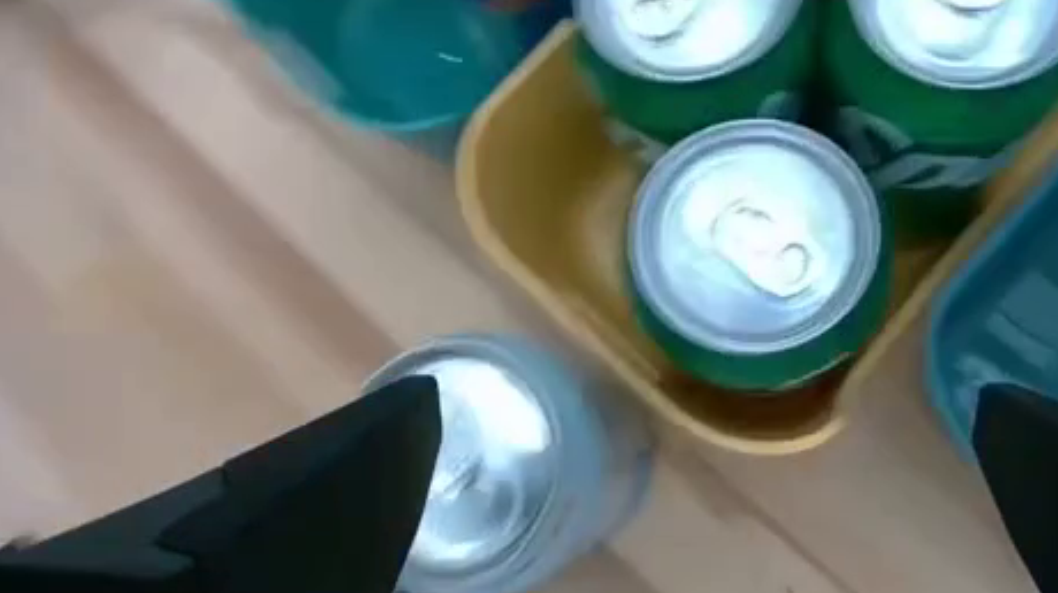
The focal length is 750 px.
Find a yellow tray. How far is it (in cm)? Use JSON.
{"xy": [548, 180], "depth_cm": 26.3}
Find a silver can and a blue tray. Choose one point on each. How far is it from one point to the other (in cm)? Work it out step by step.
Silver can: at (541, 472), depth ≈ 15.9 cm
Blue tray: at (1054, 311), depth ≈ 26.5 cm
Gap across the image ≈ 17.2 cm
Depth gap = 26.5 - 15.9 = 10.6 cm
Distance = sqrt(gap across the image^2 + depth gap^2) = sqrt(17.2^2 + 10.6^2) = 20.2 cm
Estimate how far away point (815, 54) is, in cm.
18.6
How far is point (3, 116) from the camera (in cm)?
36.3
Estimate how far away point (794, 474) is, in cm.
26.9
